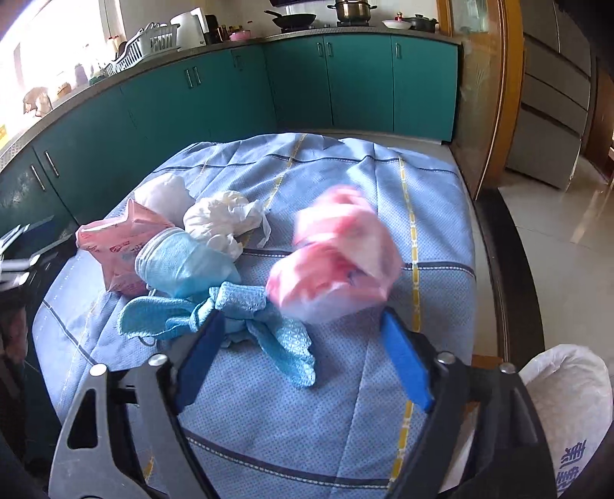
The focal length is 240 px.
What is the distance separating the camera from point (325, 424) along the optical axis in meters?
0.112

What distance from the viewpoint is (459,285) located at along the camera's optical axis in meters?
0.159

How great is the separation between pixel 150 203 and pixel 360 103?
4.979 ft

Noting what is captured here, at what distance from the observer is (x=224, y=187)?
29.3 cm

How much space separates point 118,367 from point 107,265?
0.101 m

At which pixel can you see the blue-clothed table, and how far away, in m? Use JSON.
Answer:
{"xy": [345, 430], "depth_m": 0.108}

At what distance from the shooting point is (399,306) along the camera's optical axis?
15.9cm

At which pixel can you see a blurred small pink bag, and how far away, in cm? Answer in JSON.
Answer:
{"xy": [338, 261], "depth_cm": 10.7}

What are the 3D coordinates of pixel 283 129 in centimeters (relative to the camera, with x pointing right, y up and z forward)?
(-15.5, 89.7, 161.6)

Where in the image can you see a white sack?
[568,415]

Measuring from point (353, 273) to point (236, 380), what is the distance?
0.106m

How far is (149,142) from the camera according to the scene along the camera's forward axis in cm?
68.2

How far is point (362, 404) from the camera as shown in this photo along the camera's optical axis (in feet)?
0.388

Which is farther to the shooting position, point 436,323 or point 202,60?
point 202,60

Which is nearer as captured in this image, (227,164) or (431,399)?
(431,399)

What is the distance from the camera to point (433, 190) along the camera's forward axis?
236 millimetres

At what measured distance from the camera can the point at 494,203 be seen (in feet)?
2.915

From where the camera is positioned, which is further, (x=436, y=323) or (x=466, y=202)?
(x=466, y=202)

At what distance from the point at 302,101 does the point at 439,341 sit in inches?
65.70

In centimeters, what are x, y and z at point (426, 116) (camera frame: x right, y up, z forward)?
(79.8, 86.4, 120.6)
